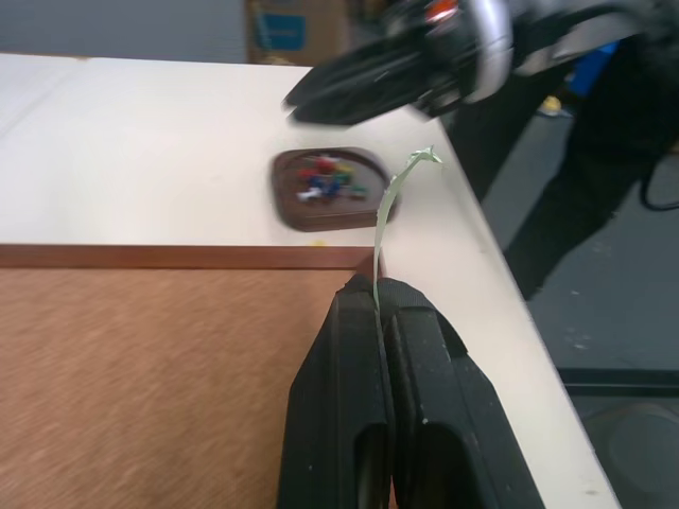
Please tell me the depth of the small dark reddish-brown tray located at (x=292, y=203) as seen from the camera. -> approximately 11.2 inches
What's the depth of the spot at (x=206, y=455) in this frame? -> approximately 6.4 inches
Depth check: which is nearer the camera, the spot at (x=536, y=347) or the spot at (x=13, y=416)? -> the spot at (x=13, y=416)
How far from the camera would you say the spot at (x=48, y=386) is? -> approximately 6.9 inches
